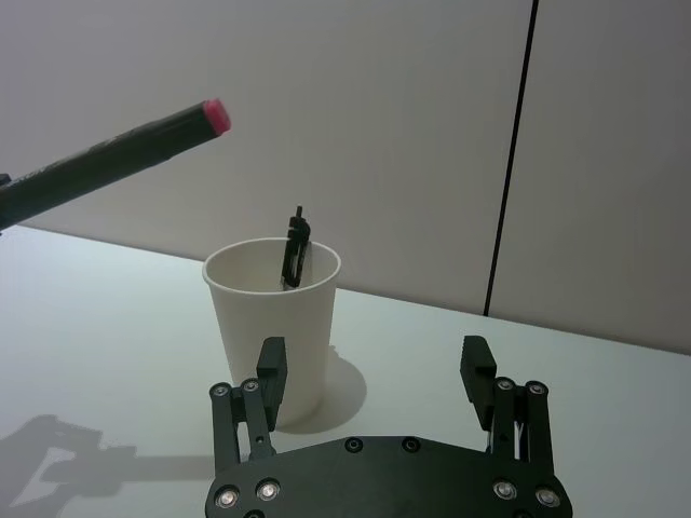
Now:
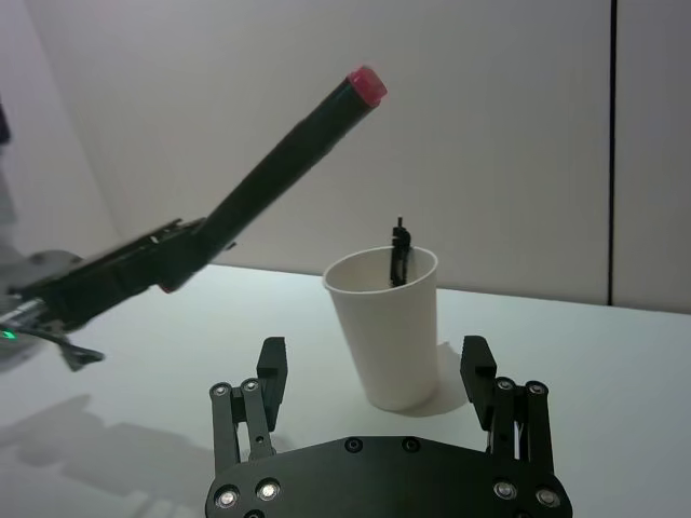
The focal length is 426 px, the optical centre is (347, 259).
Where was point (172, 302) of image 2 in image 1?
out of view
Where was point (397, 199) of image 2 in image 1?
[288, 185]
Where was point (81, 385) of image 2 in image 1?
out of view
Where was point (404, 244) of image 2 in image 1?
[302, 237]
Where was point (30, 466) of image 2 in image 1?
out of view
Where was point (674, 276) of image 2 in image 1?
[541, 292]
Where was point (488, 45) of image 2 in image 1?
[406, 37]
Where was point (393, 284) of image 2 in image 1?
[286, 282]
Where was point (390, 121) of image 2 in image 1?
[291, 97]
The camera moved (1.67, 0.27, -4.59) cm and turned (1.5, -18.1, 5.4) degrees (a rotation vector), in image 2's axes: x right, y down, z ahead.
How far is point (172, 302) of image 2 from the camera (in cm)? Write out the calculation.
Same point in image 1: out of view, so can't triangulate
Depth by eye: about 65.4 cm
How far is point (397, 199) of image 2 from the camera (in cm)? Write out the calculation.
Same point in image 1: (288, 185)
Lens distortion: small
With the camera's turn undone = (288, 185) rotated by (-1.5, 18.1, -5.4) degrees = (417, 196)
Shift in x = 417 - 397 = 20 px
Pixels from centre = 417 - 347 = 70 px
Depth = (focal length * move right - pixels from centre * move ahead) / shift = (426 * 1.67 - 70 * (-4.59)) / 20 = (711.42 - (-321.3)) / 20 = 1032.72 / 20 = 51.6 cm
